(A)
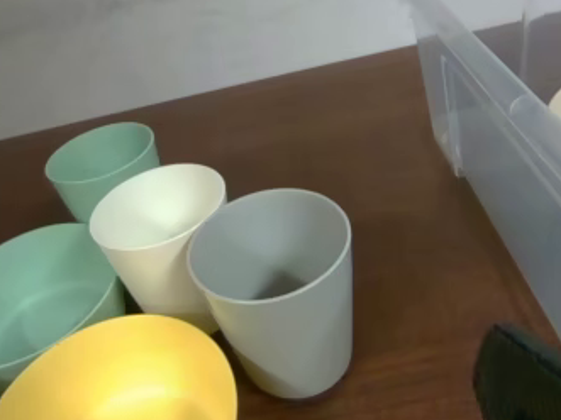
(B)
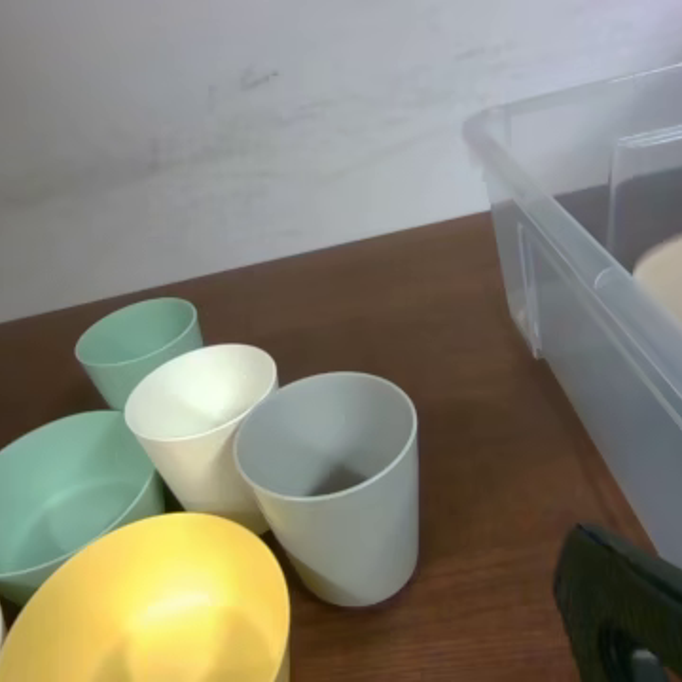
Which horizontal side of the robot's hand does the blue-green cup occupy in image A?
left
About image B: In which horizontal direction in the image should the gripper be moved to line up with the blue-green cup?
left
